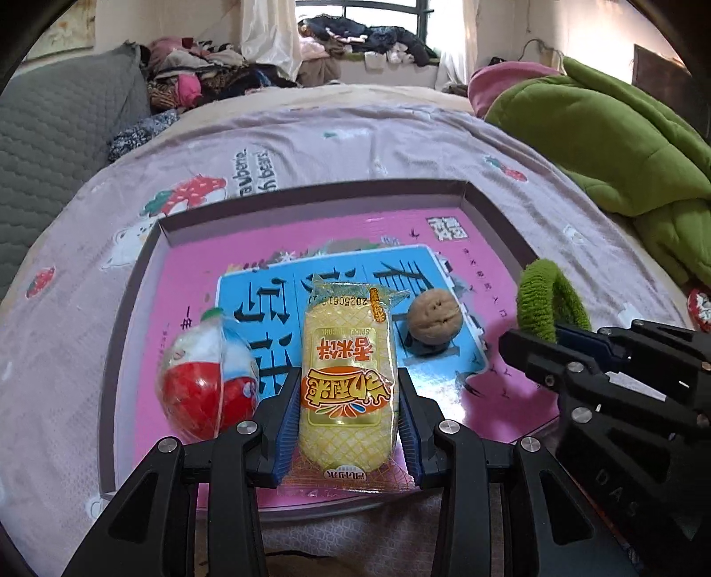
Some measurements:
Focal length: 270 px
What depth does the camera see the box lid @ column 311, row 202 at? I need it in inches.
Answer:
8.8 inches
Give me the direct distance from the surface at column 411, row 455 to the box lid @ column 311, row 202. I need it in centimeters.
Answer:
20.8 centimeters
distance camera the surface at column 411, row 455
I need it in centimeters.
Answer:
7.6 centimeters
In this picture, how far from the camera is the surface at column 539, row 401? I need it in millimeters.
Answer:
133 millimeters
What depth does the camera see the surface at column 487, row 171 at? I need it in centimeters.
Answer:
30.8 centimeters
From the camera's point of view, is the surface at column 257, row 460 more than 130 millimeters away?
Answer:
no
